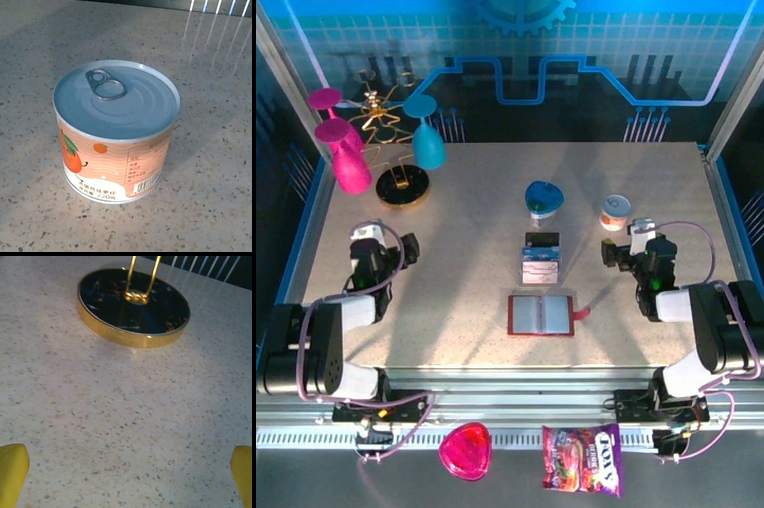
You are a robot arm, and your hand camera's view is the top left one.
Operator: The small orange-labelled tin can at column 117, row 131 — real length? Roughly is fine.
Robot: Around 9 cm
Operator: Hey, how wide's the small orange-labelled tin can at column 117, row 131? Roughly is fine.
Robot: Around 6 cm
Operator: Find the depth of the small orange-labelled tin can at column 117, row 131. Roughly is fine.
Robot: Around 15 cm
